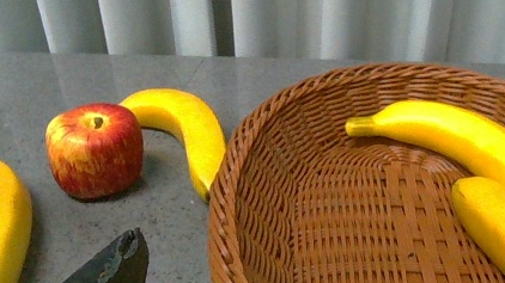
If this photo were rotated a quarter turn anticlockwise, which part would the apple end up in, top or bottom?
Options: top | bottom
bottom
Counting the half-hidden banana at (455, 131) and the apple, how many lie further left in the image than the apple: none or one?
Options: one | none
none
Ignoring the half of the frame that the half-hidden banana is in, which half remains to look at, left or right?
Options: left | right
left
